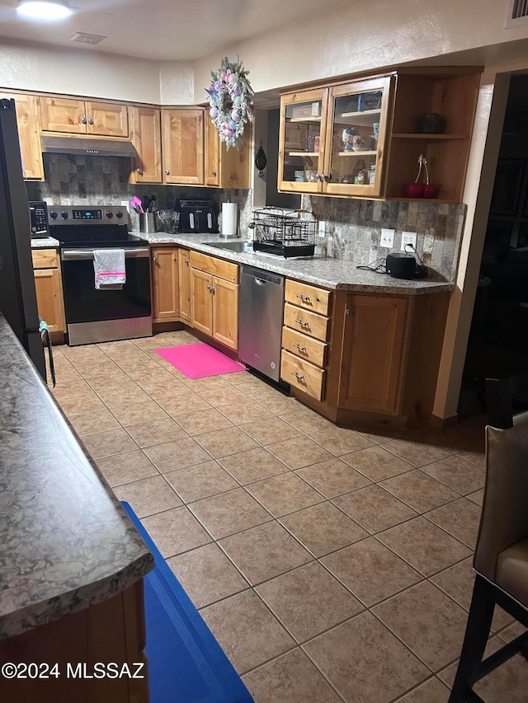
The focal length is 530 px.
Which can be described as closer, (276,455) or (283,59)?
(276,455)

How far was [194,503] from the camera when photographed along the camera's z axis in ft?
8.16

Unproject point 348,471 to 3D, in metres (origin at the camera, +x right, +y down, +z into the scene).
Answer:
(0.45, 0.64, 2.82)

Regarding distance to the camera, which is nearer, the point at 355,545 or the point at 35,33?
the point at 355,545

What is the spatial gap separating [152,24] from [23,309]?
2.54m

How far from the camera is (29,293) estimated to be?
2244mm

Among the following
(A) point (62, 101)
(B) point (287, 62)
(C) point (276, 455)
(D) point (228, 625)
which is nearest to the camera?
(D) point (228, 625)

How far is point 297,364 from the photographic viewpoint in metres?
3.54

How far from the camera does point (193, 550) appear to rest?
2180 millimetres

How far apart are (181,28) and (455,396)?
124 inches

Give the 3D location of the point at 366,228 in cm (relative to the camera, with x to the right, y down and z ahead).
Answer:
(72, -86, 369)

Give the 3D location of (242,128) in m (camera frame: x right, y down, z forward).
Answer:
(-0.17, -1.77, 4.20)

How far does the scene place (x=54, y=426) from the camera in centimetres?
114

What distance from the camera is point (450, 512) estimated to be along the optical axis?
249 cm

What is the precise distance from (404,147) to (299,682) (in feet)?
9.14

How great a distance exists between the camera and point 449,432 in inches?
130

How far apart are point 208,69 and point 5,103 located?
2.95 metres

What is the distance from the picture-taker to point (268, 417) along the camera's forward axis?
136 inches

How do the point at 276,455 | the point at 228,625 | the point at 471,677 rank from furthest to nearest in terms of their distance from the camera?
the point at 276,455 → the point at 228,625 → the point at 471,677

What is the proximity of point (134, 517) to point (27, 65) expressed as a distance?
3874 mm

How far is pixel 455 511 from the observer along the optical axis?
2.50 m

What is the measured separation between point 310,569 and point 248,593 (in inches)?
10.9
